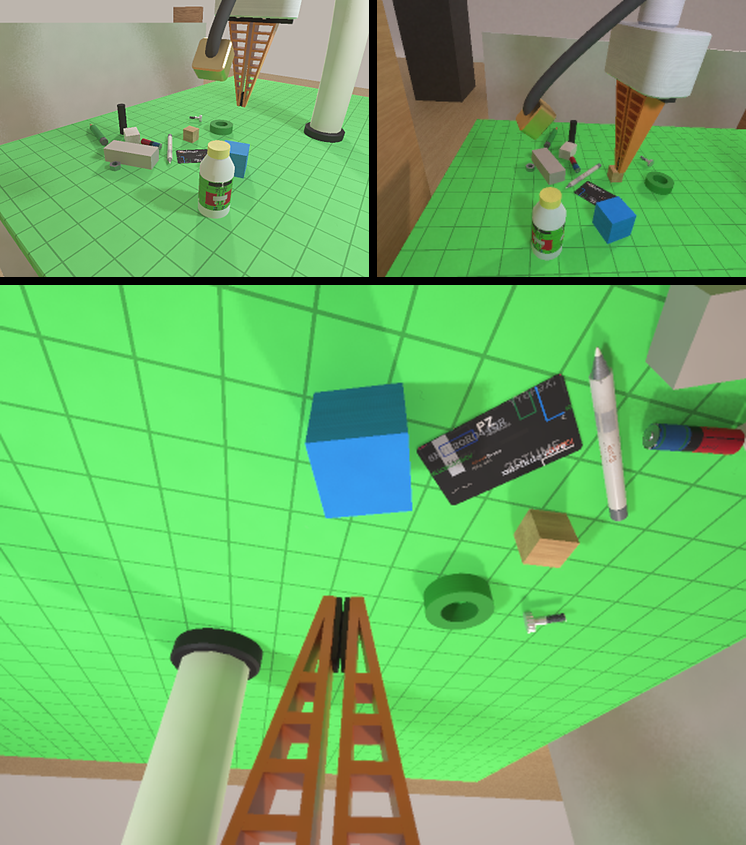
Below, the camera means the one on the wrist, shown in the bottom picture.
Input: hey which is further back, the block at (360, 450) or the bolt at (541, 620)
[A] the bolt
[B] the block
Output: [A]
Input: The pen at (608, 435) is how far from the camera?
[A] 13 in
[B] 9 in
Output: [B]
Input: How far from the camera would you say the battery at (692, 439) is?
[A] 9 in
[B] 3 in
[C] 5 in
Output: [A]
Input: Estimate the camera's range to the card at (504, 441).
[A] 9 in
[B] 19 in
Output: [A]
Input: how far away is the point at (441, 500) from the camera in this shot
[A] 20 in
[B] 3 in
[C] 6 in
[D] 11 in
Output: [D]
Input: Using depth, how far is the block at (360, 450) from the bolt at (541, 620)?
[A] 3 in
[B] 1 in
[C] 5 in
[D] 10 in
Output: [D]
